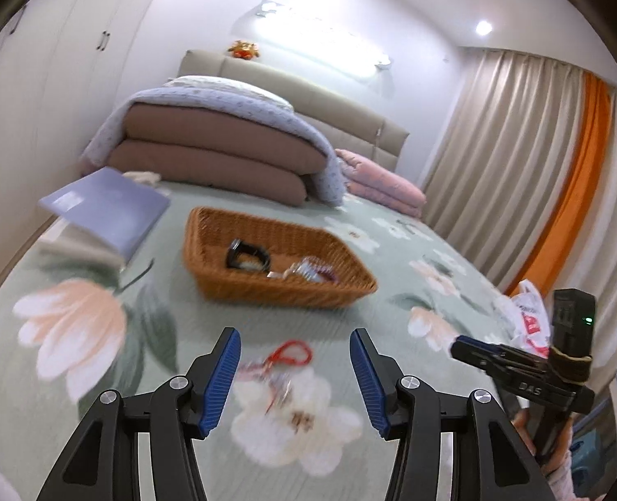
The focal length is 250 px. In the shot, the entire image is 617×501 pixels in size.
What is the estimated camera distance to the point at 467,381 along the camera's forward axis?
1.146 feet

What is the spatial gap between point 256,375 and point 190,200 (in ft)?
1.53

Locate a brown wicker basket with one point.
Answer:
[278,274]

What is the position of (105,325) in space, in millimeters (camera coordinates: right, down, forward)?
(-221, 79, 202)

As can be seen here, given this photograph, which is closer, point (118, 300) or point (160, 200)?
point (118, 300)

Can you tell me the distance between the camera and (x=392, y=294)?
20.66 inches

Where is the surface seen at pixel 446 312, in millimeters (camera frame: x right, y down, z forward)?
(352, 150, 562)

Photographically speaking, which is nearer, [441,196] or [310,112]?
[310,112]

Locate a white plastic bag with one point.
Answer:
(528, 319)

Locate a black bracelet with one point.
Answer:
(247, 255)

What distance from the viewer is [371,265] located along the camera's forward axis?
2.041 ft

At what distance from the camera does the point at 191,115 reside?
0.55m

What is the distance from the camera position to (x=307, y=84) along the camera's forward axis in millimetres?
1543

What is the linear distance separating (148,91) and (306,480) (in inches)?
32.24

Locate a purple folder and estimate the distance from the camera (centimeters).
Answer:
(109, 210), 31.8 centimeters

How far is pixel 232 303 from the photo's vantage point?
32.5 centimetres

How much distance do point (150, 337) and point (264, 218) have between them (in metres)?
0.28

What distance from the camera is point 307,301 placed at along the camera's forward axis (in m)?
0.36

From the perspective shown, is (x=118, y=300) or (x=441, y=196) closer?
(x=118, y=300)

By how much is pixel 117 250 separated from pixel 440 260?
1.07 m

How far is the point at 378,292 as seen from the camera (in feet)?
1.66
